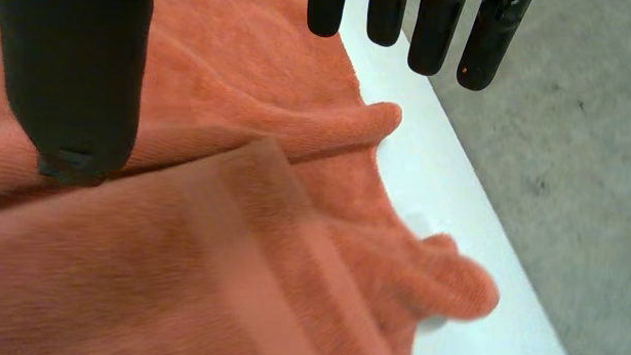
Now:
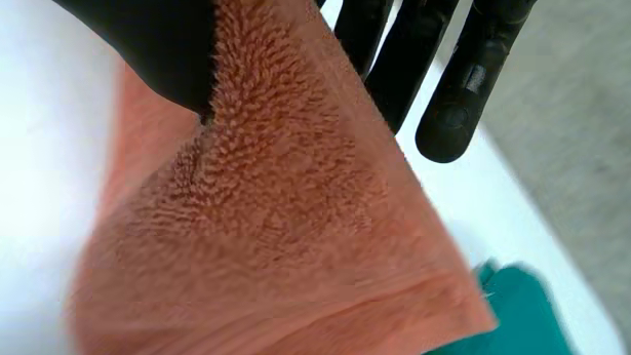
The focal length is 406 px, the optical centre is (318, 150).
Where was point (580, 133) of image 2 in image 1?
[628, 279]
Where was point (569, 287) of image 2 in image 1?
out of view
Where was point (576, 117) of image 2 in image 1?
[625, 260]
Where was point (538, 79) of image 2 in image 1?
[585, 209]
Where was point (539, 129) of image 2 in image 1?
[579, 264]
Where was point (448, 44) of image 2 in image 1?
[488, 151]
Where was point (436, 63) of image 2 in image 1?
[472, 167]
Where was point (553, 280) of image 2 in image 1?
out of view
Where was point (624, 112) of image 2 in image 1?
out of view
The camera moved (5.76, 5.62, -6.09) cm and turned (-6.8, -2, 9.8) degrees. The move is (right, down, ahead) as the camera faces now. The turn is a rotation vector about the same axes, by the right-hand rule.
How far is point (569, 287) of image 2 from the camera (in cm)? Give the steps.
In image 1: out of view, so can't triangulate
Depth ≈ 55.5 cm
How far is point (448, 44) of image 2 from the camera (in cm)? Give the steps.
In image 1: (488, 151)
Lens distortion: small
With the camera's turn undone = (488, 151) rotated by (6.8, 2, -9.8) degrees = (500, 71)
Shift in x = 500 - 448 = 52 px
Pixels from centre = 500 - 318 = 182 px
Depth = (focal length × move right - pixels from centre × move ahead) / shift = (406 × 5.76 - 182 × (-6.09)) / 52 = (2338.56 - (-1108.38)) / 52 = 3446.94 / 52 = 66.3 cm
